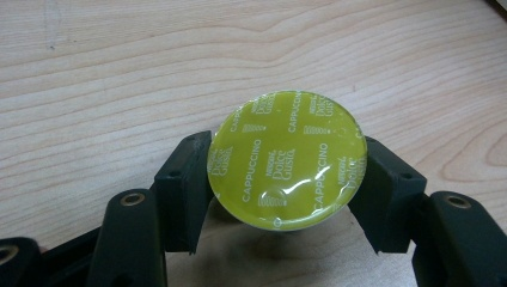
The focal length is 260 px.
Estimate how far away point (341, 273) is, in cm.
10.5
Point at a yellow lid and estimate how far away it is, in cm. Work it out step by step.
Pixel: (287, 153)
Endpoints: (219, 201), (354, 119)
Size in pixels = √((354 - 219)² + (201 - 119)²) = 158 px
Real size ≈ 5.3 cm
Depth = focal length × real size / size in pixels = 260 × 5.3 / 158 = 8.7 cm
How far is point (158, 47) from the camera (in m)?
0.151
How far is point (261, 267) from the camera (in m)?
0.104
